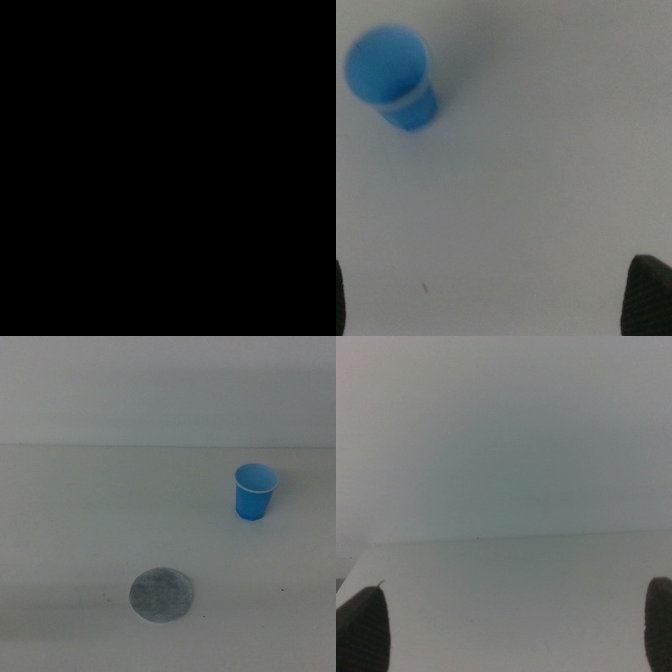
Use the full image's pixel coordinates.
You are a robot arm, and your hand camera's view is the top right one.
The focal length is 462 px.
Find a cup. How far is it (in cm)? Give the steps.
Location: (390, 76)
Edge pixels: (380, 27), (396, 126)
Size in pixels = sqrt((396 - 380)**2 + (126 - 27)**2) = 100 px
Real size ~ 8.2 cm
Depth = focal length * real size / size in pixels = 462 * 8.2 / 100 = 37.9 cm
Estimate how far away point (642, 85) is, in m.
0.402
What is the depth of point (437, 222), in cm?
39.2
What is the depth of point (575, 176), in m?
0.386
